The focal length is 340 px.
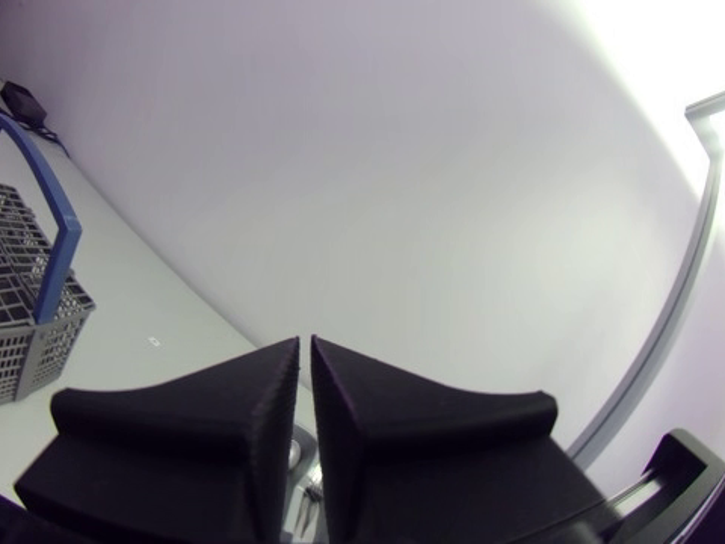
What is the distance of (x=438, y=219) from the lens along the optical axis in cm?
72.7

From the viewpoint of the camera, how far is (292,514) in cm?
34.0

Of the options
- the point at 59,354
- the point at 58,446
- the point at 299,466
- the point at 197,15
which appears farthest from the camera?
the point at 197,15

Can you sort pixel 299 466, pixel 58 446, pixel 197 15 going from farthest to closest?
1. pixel 197 15
2. pixel 299 466
3. pixel 58 446

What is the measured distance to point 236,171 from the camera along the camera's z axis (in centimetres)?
71.5

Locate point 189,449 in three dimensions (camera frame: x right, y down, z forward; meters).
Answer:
(-0.022, 0.024, 0.037)

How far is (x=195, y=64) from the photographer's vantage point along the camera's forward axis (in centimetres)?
68.5

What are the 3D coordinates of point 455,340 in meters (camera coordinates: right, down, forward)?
(0.214, 0.156, 0.753)

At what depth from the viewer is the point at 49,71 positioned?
2.176ft

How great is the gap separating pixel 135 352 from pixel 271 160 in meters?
0.495

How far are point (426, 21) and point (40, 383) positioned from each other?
0.997m

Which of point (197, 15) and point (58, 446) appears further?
point (197, 15)

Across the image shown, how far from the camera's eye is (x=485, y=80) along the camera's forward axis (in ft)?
2.276

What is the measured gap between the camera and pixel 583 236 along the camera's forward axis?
732mm

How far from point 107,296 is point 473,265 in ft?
2.368

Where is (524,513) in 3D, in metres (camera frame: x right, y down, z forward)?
(0.022, 0.031, 0.033)

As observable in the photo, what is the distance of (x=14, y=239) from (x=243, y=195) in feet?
1.787

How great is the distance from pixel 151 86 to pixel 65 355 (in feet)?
2.551

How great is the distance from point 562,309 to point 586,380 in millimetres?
229

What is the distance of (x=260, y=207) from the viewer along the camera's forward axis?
2.373 ft

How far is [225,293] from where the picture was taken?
0.742 m

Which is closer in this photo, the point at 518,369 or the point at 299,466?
the point at 299,466
